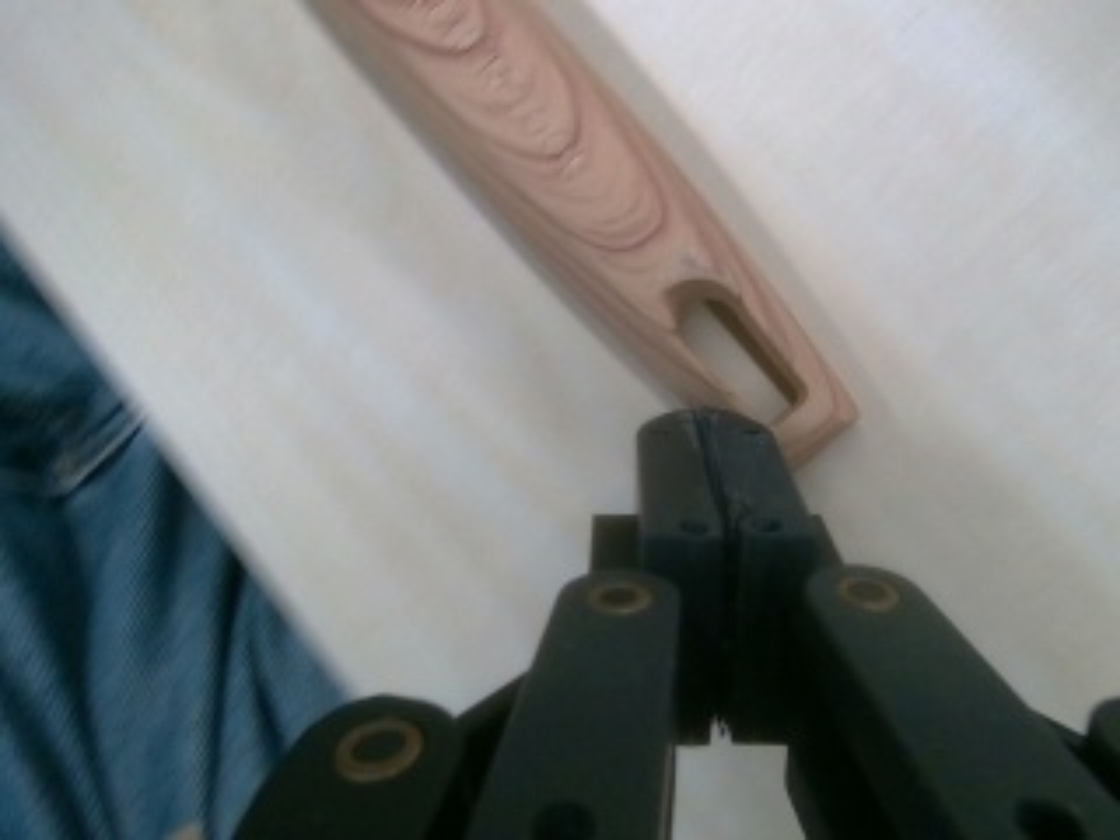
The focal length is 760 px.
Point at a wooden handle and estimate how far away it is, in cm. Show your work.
Location: (530, 124)
Edge pixels: (538, 252), (656, 143)
Span in pixels = √((656 − 538)² + (252 − 143)²) = 161 px
Real span ≈ 2.3 cm
Depth = focal length × real span / span in pixels = 760 × 2.3 / 161 = 10.9 cm
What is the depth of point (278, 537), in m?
0.139
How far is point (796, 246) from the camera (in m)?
0.114
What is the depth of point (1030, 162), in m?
0.106
